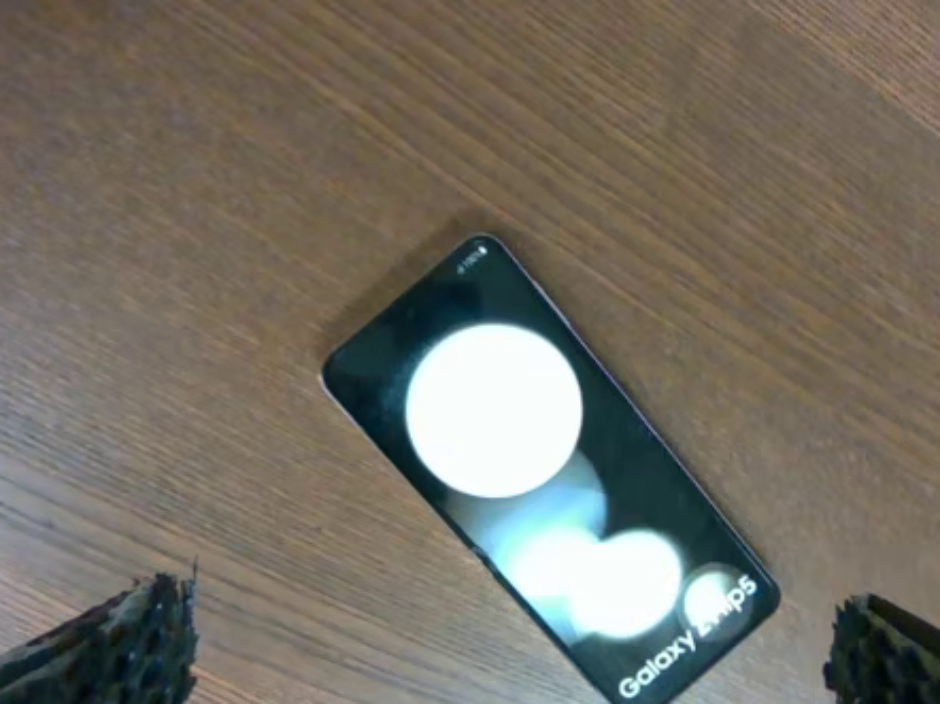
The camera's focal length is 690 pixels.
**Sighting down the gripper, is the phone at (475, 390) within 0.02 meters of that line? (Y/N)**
N

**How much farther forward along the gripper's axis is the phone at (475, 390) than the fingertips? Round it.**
around 13 centimeters

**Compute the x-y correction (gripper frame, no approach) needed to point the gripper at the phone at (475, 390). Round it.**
2 centimeters to the left / 3 centimeters down

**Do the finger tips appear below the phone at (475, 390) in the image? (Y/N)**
Y

